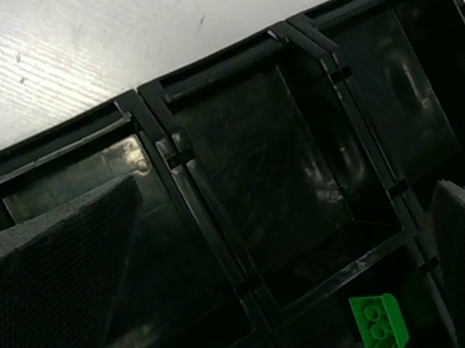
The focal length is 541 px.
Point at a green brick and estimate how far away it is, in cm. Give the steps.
Position in the image: (379, 321)
Endpoints: (359, 330), (402, 315)
Span in pixels = sqrt((402 - 359)^2 + (330 - 315)^2) = 46 px
Real span ≈ 3.8 cm
Depth = focal length * real span / span in pixels = 541 * 3.8 / 46 = 44.7 cm
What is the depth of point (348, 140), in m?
0.386
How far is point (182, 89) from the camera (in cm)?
37.0
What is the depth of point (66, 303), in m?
0.105
